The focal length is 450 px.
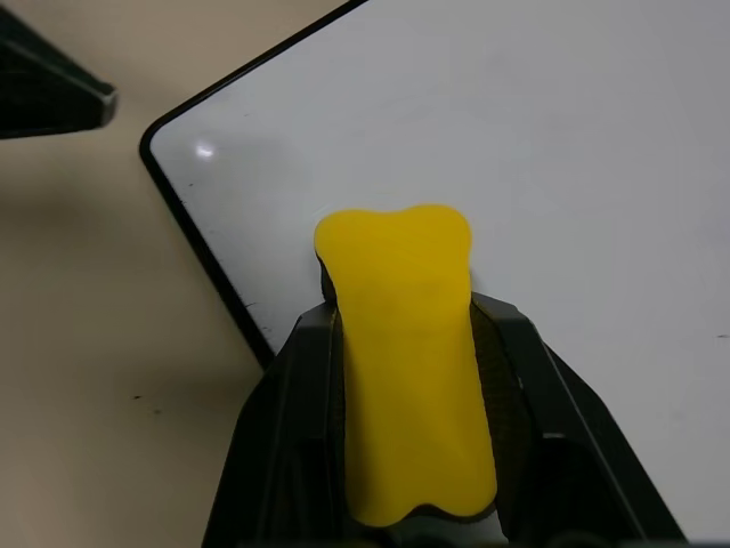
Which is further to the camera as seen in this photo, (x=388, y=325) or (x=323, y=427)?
(x=388, y=325)

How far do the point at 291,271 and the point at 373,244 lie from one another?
25 millimetres

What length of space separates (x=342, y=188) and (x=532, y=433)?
81 mm

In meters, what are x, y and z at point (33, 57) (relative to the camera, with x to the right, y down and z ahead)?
(-0.056, -0.038, 0.077)

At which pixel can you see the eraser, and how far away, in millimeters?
[407,354], 90 millimeters

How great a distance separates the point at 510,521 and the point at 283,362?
0.044 m

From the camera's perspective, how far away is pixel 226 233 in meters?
0.118

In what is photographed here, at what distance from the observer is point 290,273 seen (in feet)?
0.373

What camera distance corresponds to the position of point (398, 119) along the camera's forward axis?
0.129 meters

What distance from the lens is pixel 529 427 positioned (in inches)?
2.43

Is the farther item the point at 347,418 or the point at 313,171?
the point at 313,171

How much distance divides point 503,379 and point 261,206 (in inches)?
3.05

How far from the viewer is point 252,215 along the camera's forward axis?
0.120m

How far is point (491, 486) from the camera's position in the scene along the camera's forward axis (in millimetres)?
79

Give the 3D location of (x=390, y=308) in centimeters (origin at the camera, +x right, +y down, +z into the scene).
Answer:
(0.7, 0.7, 9.4)

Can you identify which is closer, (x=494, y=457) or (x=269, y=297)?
(x=494, y=457)

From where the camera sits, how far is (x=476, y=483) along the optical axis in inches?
3.14

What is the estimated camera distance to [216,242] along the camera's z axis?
0.118 metres
